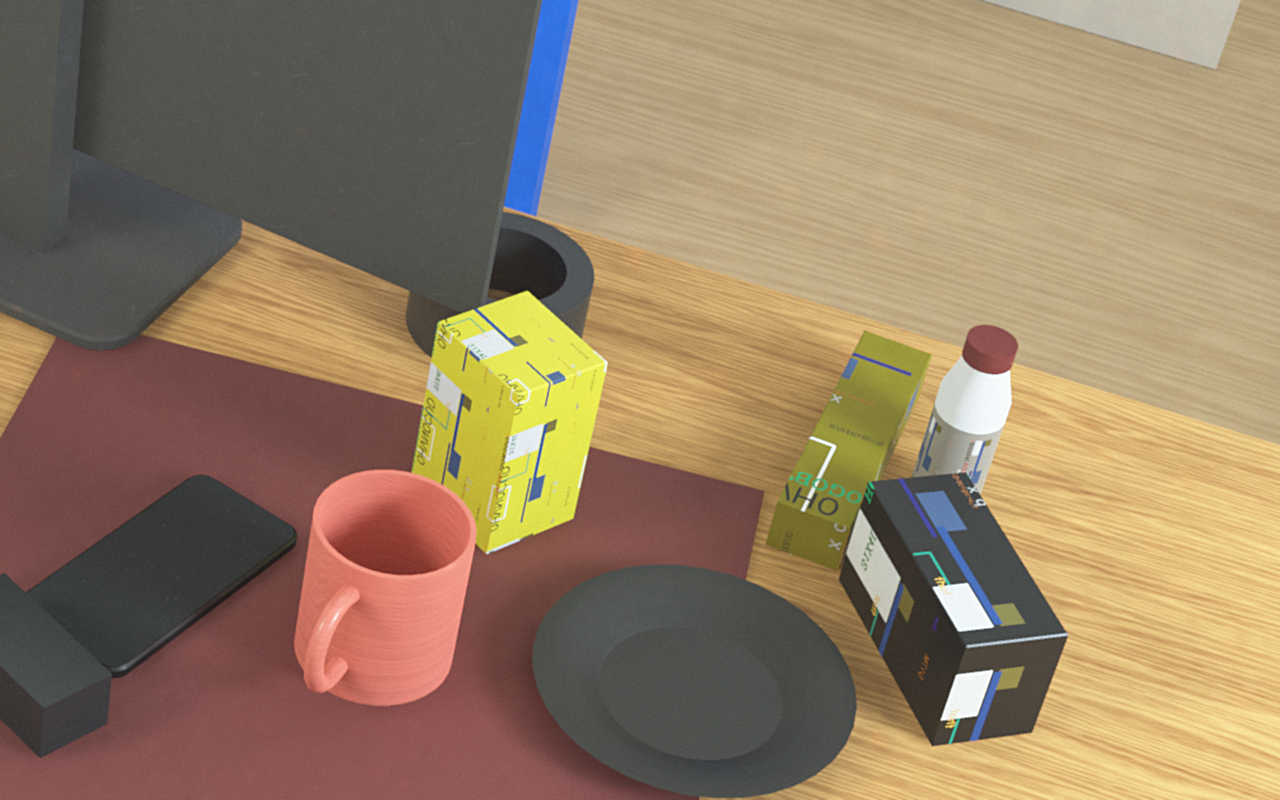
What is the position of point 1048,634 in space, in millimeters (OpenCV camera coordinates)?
(218, 125, 1570)

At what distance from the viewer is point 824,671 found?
1.607 metres

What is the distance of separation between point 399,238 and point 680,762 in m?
0.357

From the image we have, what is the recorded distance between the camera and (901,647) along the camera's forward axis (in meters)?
1.622

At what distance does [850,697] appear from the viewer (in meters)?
1.590

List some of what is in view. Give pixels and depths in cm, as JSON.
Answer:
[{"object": "bottle", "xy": [970, 408], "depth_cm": 168.7}, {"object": "box", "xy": [848, 450], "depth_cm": 173.0}]

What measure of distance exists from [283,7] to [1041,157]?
81.72 inches

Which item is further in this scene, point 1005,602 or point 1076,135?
point 1076,135

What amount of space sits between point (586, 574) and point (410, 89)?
288 millimetres

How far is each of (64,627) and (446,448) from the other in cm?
24.2

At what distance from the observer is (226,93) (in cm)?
168.6

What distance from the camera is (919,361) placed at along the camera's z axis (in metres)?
1.812

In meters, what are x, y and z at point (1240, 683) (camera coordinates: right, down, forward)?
(0.344, 0.163, 1.685)

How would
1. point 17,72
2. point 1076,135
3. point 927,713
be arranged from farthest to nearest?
point 1076,135 > point 17,72 > point 927,713

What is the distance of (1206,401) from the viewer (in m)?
3.258

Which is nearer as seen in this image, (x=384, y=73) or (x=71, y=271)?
(x=384, y=73)

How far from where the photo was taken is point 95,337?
1722 mm

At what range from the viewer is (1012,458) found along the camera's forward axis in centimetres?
181.1
